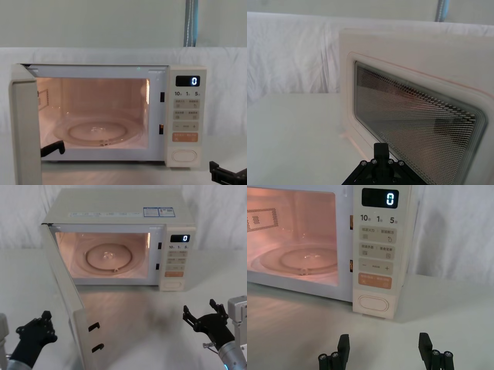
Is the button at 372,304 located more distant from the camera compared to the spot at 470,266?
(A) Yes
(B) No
B
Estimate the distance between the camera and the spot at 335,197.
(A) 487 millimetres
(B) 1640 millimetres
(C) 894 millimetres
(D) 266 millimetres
D
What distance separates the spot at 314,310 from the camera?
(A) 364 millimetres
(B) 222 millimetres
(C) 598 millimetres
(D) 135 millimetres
A
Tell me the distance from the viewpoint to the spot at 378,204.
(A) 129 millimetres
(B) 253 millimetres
B
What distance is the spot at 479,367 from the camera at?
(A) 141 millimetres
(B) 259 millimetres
B
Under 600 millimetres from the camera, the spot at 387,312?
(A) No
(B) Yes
B
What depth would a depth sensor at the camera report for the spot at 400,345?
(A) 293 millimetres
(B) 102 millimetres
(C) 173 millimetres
A
